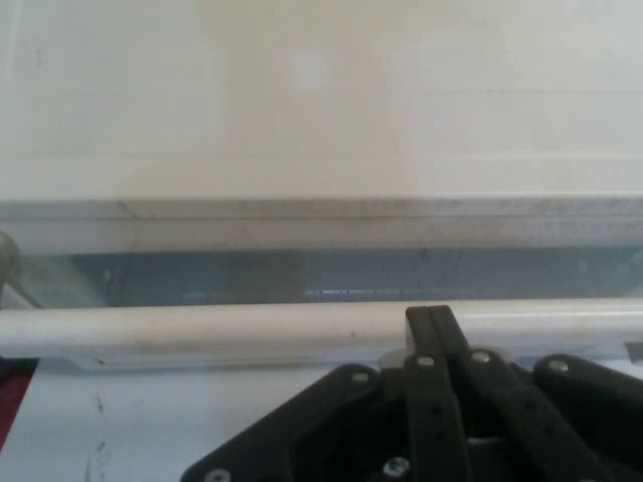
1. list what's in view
A long horizontal bar, flat panels above and below it, a black gripper, and a bit of something at the left edge.
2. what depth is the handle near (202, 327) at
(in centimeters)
roughly 23.8 cm
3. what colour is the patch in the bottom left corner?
It's dark red.
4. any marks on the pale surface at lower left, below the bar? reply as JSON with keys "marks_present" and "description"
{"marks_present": true, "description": "a few small dark scuffs or smudges"}
